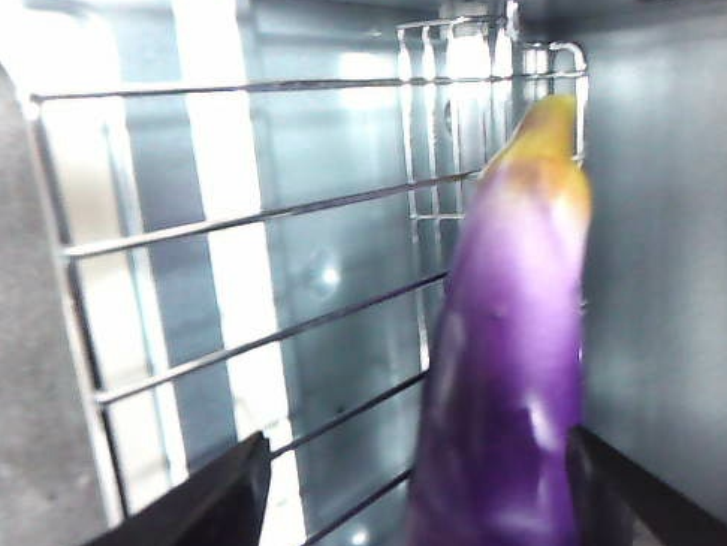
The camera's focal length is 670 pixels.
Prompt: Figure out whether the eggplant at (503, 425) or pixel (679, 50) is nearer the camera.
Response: the eggplant at (503, 425)

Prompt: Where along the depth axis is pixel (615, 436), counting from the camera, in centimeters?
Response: approx. 28.5 cm

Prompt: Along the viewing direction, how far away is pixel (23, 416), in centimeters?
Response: approx. 16.9 cm

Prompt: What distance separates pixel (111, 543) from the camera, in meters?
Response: approx. 0.084 m

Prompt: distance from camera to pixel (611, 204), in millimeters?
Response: approx. 264 mm

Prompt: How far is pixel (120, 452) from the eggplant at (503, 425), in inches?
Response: approx. 4.0 in

